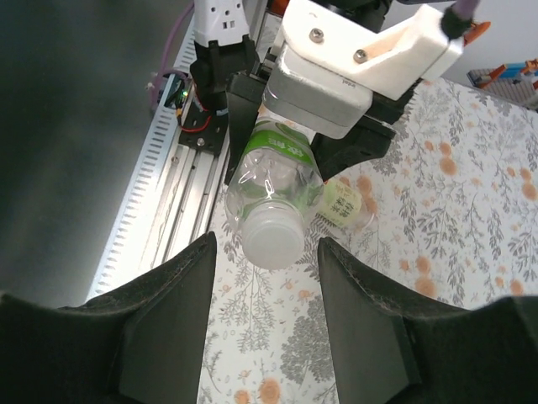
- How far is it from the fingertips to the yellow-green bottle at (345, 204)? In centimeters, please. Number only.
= 38.5
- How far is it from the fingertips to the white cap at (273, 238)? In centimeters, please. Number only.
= 2.0
